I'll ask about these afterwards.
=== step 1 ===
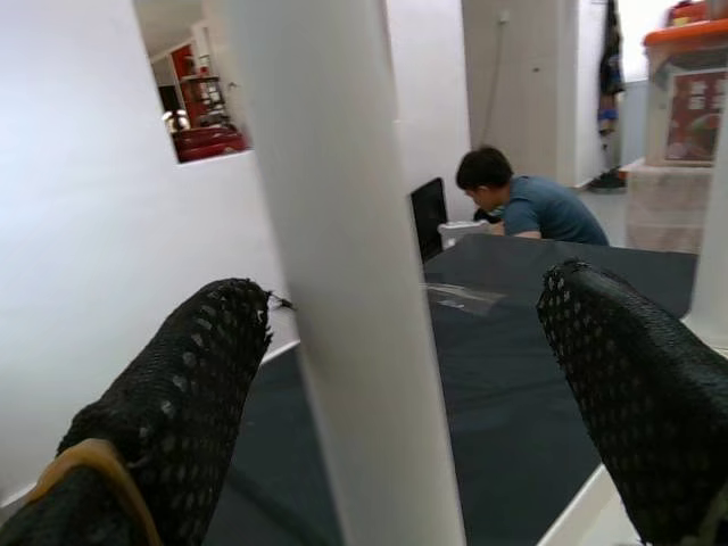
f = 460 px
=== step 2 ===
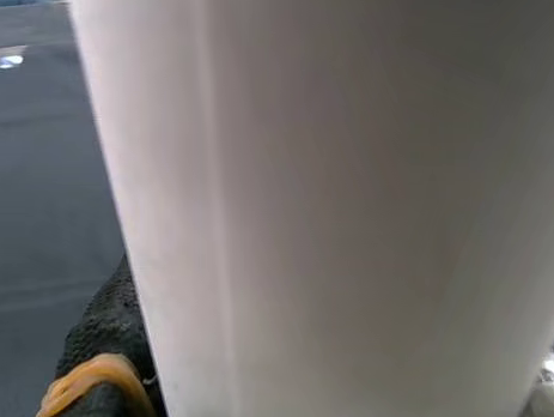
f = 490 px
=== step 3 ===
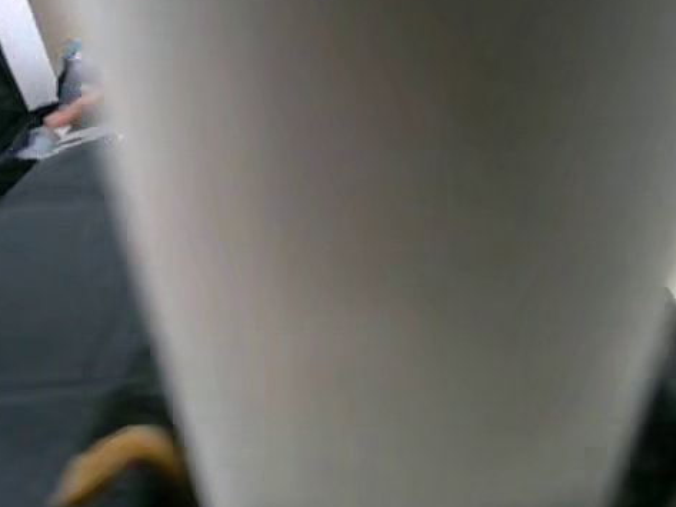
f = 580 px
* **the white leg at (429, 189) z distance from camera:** 4.7 cm
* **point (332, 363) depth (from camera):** 5.6 cm
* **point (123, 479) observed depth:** 6.5 cm
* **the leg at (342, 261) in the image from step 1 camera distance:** 9.0 cm
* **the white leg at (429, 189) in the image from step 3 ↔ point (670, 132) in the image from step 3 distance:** 2.1 cm
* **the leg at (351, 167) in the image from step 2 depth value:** 4.9 cm
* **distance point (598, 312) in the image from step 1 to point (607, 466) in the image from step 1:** 2.5 cm
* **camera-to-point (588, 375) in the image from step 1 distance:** 7.6 cm
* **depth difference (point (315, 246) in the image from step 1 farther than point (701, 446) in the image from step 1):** 3.4 cm
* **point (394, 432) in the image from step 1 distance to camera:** 10.0 cm
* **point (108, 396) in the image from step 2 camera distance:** 6.3 cm
